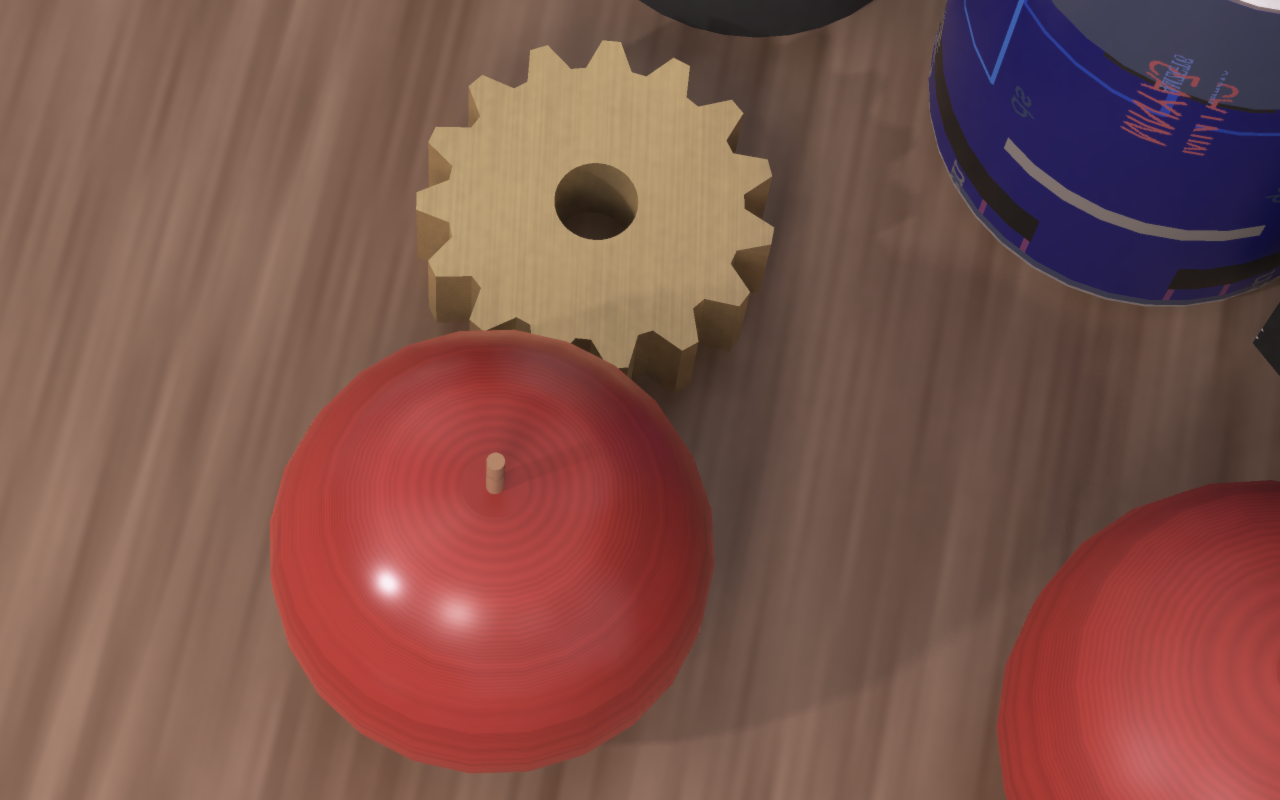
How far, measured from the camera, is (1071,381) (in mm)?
502

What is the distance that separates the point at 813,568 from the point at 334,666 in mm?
89

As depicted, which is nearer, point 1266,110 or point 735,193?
point 1266,110

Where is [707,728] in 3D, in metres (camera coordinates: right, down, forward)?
(0.010, 0.051, 0.478)

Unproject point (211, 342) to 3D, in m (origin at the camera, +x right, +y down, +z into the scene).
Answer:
(-0.069, -0.009, 0.496)

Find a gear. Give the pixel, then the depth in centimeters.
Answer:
[614, 172], 49.1 centimeters

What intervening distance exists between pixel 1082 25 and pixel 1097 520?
9.3 cm

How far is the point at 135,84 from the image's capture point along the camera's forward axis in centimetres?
51.1

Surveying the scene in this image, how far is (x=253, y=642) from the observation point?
1.572ft

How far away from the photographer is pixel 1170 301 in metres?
0.501

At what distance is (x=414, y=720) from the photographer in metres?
0.433

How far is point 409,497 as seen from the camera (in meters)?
0.427

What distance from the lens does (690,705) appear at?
18.88 inches

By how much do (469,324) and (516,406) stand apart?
0.051m

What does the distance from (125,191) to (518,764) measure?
0.409ft

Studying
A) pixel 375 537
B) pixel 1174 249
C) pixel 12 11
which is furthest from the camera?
pixel 12 11

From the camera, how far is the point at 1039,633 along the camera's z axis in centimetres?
43.9

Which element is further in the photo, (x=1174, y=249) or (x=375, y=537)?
(x=1174, y=249)
